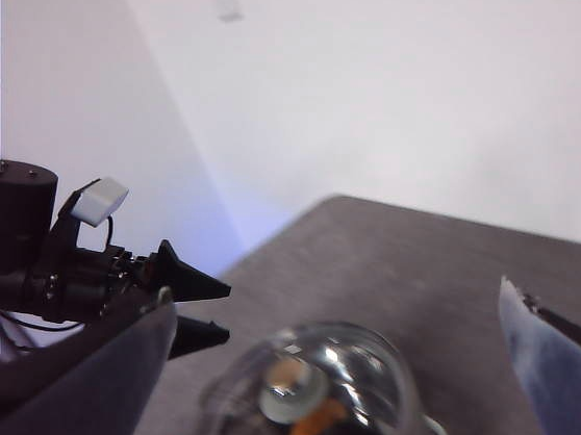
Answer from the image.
- Is the gripper to the left of the lid at [312, 390] in the image? True or false?
- False
- The lid at [312, 390] — depth? No need to be exact.
- ~46 centimeters
